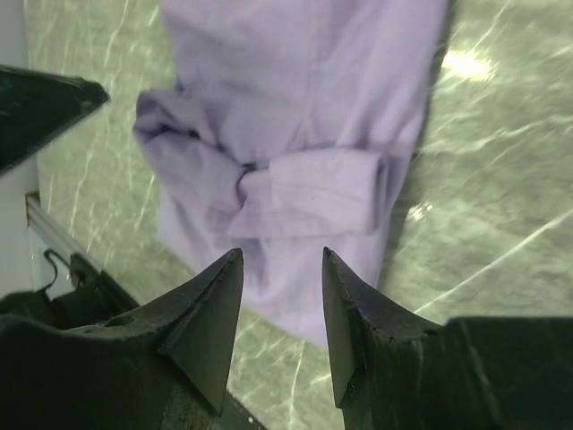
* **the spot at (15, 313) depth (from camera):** 0.447 m
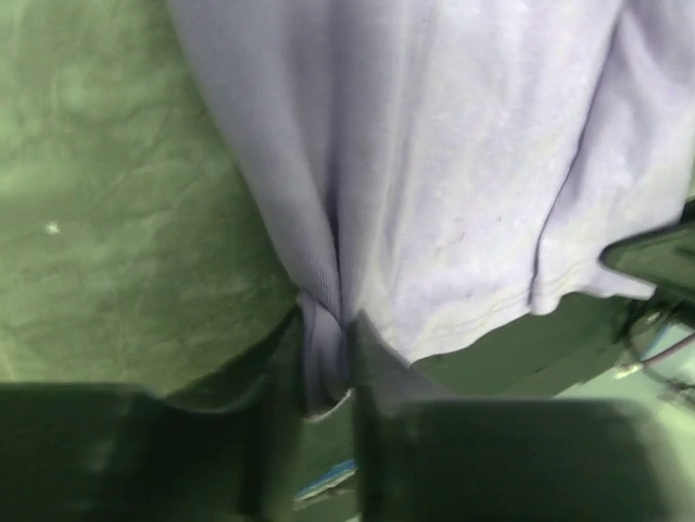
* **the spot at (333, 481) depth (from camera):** 0.214 m
